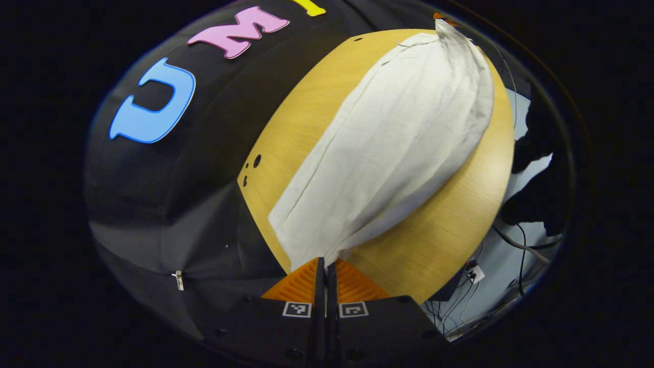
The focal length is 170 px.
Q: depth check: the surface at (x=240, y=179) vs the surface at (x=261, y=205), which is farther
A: I'd go with the surface at (x=240, y=179).
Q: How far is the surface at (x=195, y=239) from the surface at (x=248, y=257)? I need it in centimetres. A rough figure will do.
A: Close to 24 centimetres.
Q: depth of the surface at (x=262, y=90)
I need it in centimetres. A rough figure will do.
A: Around 50 centimetres.
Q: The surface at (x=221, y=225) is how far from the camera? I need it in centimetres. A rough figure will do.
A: Its depth is about 56 centimetres.
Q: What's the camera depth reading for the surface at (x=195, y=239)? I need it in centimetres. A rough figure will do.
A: About 46 centimetres.
